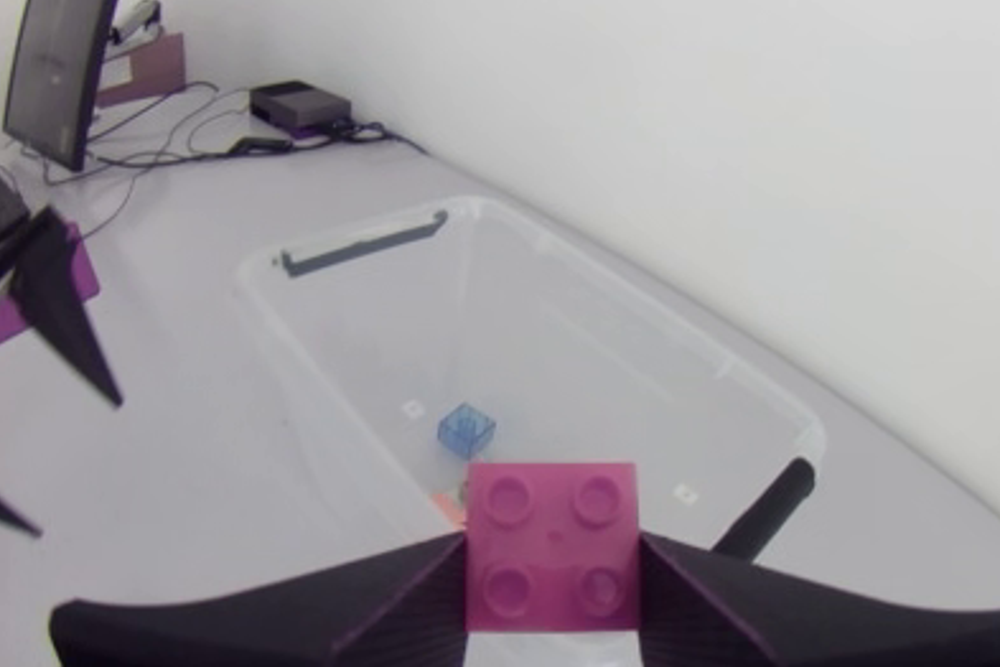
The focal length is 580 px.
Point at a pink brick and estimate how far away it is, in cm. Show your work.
Location: (553, 533)
Opposite edges: (552, 464), (552, 630)
Size in the image = 630 - 464 = 166 px
Real size ≈ 2.9 cm
Distance = focal length × real size / size in the image = 580 × 2.9 / 166 = 10.1 cm
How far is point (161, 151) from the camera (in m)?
0.785
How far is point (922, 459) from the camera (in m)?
0.555
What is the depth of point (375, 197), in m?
0.745
